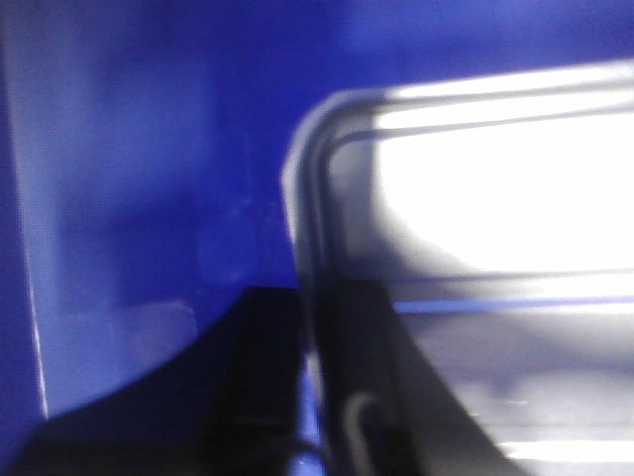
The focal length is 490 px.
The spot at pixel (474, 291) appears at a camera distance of 0.114 m.
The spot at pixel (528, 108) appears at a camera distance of 0.106 m.
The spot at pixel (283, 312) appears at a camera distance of 0.102 m.
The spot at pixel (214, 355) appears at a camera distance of 0.081 m.
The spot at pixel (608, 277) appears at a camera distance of 0.112 m.
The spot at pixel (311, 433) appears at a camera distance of 0.150 m.
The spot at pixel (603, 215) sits 0.108 m from the camera.
